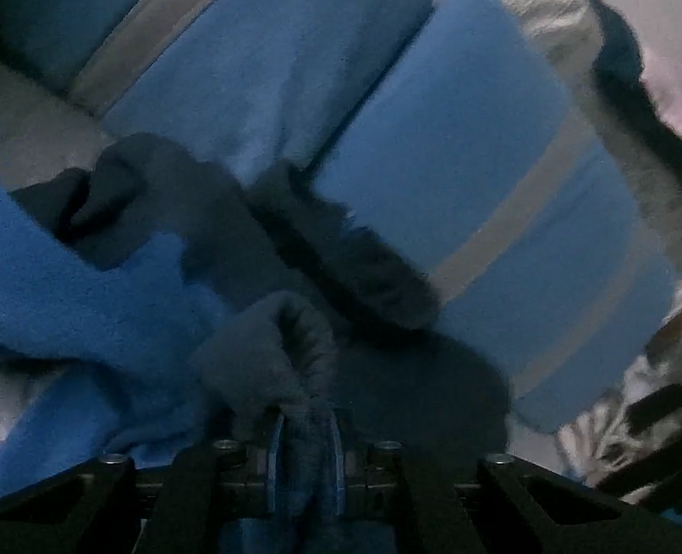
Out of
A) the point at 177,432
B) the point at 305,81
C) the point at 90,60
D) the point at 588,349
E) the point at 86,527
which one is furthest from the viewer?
the point at 588,349

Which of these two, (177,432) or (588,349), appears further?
(588,349)

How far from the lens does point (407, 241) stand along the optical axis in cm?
50.9

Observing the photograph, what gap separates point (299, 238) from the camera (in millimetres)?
393

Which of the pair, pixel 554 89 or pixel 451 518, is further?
pixel 554 89

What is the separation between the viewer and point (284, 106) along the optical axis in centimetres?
41.2

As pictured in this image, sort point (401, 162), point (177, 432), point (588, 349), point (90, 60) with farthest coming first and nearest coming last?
1. point (588, 349)
2. point (401, 162)
3. point (90, 60)
4. point (177, 432)

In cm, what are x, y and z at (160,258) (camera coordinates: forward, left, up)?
(26.0, 9.5, 1.0)

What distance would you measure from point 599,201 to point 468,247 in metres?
0.189

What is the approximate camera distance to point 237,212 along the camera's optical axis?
1.058 feet

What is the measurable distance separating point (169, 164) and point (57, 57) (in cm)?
17.5

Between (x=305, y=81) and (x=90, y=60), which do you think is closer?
(x=90, y=60)

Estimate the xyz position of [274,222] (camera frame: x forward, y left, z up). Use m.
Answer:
(0.397, 0.052, 0.043)

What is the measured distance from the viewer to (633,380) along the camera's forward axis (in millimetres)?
714

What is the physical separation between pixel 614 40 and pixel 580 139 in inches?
6.87

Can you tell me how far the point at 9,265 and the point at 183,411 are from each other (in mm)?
111

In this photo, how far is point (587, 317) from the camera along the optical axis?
24.35 inches

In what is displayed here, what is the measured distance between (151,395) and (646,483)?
0.765m

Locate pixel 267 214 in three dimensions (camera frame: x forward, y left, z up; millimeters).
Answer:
(397, 57, 49)

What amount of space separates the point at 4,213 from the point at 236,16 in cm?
27.7

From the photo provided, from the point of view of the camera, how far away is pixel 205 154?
413mm

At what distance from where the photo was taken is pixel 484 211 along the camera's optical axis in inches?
20.22

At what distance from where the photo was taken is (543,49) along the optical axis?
0.562 m
